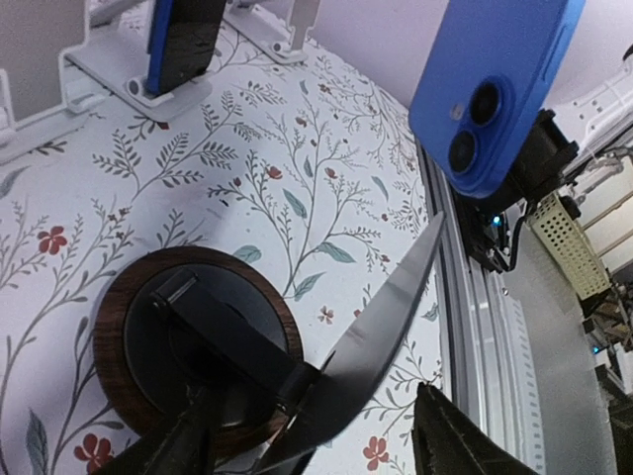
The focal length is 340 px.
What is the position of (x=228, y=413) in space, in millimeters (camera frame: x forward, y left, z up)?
(115, 33, -70)

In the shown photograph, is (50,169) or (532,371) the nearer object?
(50,169)

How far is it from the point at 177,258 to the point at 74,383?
6.9 cm

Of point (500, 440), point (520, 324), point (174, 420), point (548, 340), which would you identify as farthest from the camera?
point (548, 340)

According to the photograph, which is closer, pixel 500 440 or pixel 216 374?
pixel 216 374

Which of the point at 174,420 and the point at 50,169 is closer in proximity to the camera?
the point at 174,420

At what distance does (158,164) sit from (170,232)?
0.141ft

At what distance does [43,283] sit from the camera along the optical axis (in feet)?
0.340

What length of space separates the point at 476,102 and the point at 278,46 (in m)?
0.278

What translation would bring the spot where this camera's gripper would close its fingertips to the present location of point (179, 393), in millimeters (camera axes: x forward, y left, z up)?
(14, 49, -7)

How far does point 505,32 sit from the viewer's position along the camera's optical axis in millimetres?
81

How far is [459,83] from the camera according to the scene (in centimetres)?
10.7

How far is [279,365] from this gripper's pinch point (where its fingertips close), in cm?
2.3

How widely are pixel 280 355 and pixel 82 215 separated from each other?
10.7cm

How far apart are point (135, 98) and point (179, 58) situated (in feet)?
0.117

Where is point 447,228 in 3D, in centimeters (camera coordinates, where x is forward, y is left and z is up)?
(33.9, -14.2, 0.5)

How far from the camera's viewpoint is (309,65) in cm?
36.4

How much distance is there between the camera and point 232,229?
0.177 meters

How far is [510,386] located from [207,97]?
13.90 inches

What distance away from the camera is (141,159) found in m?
0.164

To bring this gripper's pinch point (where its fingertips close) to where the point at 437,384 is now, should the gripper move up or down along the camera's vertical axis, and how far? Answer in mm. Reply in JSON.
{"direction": "down", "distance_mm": 50}

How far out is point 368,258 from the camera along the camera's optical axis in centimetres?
22.9

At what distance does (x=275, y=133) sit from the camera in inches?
9.72

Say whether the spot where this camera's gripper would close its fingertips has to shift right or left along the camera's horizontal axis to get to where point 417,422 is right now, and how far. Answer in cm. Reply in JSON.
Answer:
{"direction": "right", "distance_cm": 3.2}

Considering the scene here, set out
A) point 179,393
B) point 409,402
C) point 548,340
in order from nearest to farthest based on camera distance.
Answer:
1. point 179,393
2. point 409,402
3. point 548,340

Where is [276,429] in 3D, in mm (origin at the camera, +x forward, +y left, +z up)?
(124, 15, -82)

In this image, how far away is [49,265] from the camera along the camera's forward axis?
109mm
